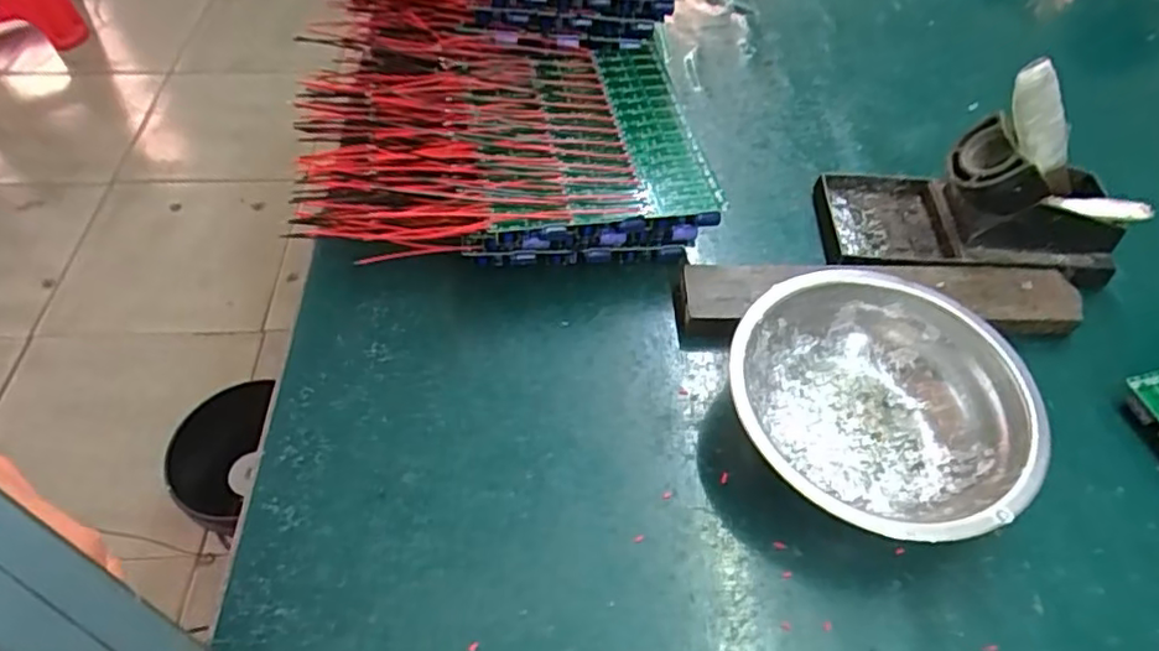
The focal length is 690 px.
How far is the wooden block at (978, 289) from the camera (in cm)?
35.7
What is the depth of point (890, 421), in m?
0.29
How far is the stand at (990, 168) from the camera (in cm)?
36.9
